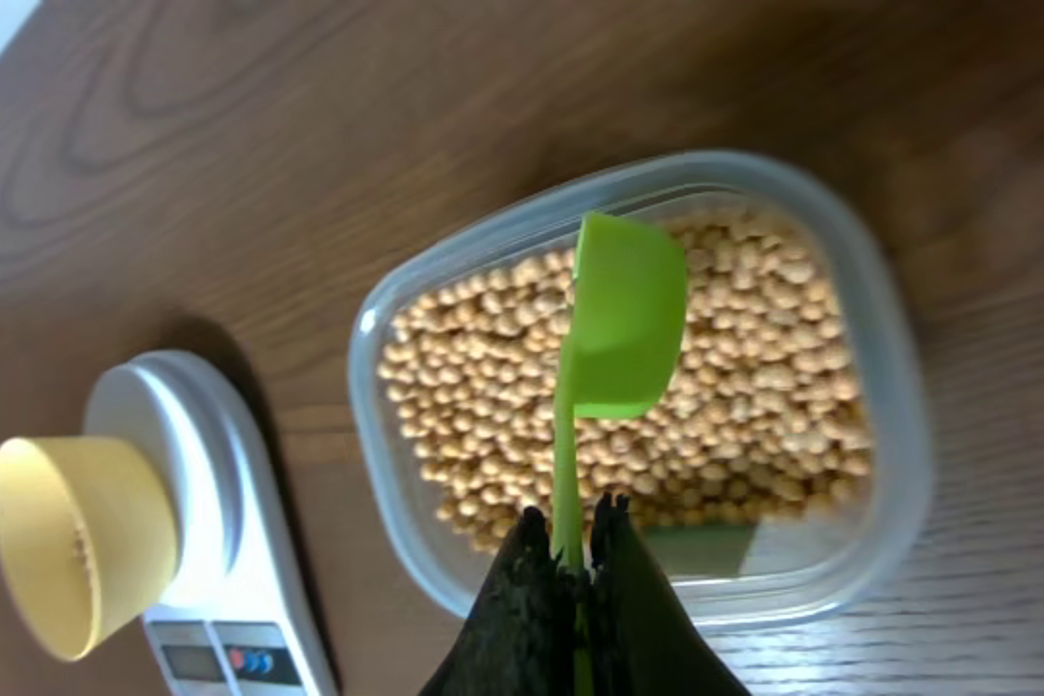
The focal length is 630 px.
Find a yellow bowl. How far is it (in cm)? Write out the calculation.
Position in the image: (82, 511)
Edges: (74, 438), (97, 644)
Size in pixels = sqrt((97 - 74)^2 + (644 - 438)^2) = 207 px
True size ≈ 10.3 cm
Depth = focal length * true size / size in pixels = 630 * 10.3 / 207 = 31.3 cm
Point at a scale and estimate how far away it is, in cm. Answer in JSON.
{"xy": [227, 619], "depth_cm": 35.6}
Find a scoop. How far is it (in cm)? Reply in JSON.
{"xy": [623, 341], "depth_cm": 11.9}
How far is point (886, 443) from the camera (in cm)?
13.1
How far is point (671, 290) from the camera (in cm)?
12.3
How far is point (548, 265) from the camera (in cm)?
18.5
